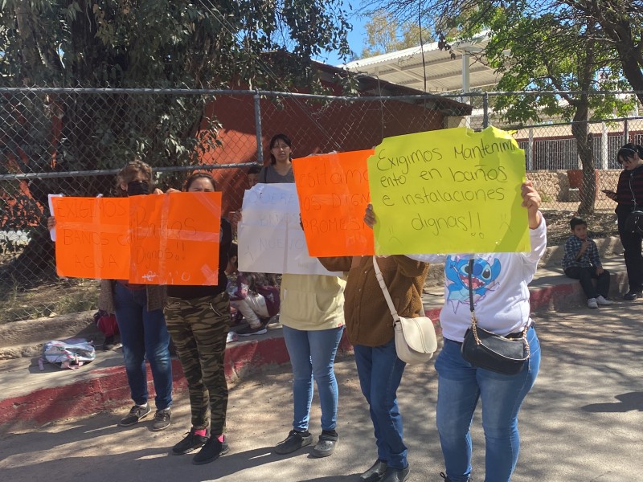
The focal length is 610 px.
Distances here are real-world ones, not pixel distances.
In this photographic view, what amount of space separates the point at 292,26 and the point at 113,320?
16.7 feet

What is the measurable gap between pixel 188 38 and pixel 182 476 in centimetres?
563

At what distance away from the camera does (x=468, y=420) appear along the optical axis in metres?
2.80

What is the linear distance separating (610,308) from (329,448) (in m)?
5.12

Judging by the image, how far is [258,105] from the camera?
6172 millimetres

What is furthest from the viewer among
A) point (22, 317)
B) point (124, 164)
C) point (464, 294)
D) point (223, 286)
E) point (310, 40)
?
point (310, 40)

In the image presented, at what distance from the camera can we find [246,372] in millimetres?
5531

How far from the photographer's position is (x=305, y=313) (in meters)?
3.73

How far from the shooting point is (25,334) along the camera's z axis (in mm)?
5777

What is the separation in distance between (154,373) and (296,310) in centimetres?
131

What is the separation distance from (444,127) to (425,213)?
11402mm

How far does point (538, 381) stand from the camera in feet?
16.3

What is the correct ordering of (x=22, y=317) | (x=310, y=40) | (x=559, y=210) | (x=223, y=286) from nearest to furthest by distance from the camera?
(x=223, y=286) → (x=22, y=317) → (x=310, y=40) → (x=559, y=210)

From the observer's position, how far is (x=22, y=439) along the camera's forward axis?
4.40 m

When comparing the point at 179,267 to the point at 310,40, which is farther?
the point at 310,40

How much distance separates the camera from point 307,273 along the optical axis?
3.84 metres

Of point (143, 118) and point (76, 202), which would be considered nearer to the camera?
point (76, 202)

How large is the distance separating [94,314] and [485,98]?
5.25 m

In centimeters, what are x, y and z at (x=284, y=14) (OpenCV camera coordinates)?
(-52, -320, 859)

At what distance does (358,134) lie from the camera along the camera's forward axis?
1160 cm

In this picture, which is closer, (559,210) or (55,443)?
(55,443)

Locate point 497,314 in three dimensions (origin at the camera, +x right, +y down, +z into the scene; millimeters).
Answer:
(772, 322, 2666)

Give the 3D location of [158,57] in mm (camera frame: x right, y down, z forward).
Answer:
(-2005, -2263, 7504)
